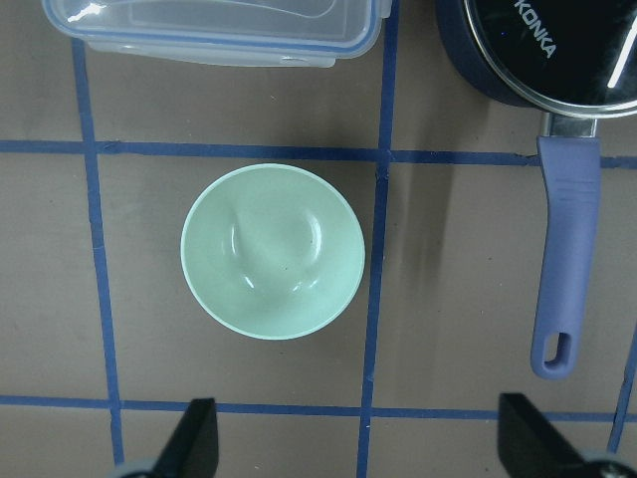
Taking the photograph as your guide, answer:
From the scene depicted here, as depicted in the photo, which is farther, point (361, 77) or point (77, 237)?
point (77, 237)

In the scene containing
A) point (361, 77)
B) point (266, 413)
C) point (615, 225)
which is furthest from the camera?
point (266, 413)

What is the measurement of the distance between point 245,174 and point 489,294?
0.229m

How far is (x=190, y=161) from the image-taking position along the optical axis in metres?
0.372

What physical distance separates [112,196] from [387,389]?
0.960 feet

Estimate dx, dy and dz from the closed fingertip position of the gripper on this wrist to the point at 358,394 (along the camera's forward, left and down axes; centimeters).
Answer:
(26.6, -2.3, 8.6)

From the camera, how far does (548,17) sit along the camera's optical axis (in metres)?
0.254

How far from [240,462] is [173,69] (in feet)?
1.183

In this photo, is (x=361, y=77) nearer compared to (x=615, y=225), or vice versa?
(x=361, y=77)

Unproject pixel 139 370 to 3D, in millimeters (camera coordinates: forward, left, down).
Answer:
(423, 165, 120)

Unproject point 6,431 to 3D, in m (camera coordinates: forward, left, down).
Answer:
(0.443, 0.303, 0.186)

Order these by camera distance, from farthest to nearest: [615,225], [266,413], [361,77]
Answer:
1. [266,413]
2. [615,225]
3. [361,77]

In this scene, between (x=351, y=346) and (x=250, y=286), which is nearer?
(x=250, y=286)

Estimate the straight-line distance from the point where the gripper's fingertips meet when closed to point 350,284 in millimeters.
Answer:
184

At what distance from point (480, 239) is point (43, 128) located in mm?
364

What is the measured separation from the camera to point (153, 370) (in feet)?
1.386

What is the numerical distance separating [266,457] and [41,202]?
30.7 centimetres

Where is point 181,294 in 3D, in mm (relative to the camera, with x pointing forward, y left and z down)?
(403, 121, 48)

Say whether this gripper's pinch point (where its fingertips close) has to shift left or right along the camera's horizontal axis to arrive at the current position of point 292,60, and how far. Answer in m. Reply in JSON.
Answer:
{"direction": "left", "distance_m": 0.029}

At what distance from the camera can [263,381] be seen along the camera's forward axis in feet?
1.392

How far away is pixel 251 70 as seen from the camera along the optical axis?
35.3 centimetres

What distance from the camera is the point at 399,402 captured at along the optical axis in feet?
1.404

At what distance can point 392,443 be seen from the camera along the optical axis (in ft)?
1.444

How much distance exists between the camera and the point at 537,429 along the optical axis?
12.1 centimetres

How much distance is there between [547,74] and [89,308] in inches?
15.53

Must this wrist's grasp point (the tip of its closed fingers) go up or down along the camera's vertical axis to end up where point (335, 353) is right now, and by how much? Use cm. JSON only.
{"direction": "down", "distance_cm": 4.5}

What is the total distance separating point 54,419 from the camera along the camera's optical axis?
0.438 metres
